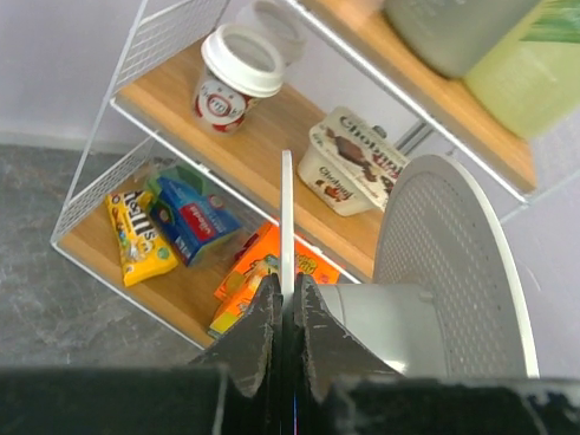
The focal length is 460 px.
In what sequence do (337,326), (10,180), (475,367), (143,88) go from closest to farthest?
(337,326) < (475,367) < (143,88) < (10,180)

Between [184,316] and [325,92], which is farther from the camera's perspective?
[325,92]

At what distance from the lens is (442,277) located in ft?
0.584

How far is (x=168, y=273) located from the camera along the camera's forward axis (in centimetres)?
59.2

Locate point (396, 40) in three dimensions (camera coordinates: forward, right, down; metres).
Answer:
(0.329, 0.075, -0.125)

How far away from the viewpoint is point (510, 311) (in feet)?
0.419

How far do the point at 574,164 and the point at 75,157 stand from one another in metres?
0.584

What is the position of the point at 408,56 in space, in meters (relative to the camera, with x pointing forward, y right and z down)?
(0.326, 0.083, -0.113)

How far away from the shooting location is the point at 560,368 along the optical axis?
739mm

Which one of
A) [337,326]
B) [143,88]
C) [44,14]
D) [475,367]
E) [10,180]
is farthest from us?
[10,180]

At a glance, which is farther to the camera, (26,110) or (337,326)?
(26,110)

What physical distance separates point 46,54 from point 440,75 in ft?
1.495

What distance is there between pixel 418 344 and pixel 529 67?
0.794ft

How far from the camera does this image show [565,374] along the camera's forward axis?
2.404ft

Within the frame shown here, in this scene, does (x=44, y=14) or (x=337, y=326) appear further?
(x=44, y=14)

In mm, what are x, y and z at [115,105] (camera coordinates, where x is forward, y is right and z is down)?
(396, -149, -95)

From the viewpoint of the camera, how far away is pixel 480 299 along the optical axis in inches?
5.75

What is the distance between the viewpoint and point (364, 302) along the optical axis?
190 millimetres

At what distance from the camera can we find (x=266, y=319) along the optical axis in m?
0.105

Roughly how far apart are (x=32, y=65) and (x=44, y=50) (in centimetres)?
2.6

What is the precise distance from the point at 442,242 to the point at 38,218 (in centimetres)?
52.2

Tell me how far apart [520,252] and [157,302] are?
2.009 feet

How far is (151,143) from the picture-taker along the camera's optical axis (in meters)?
0.644
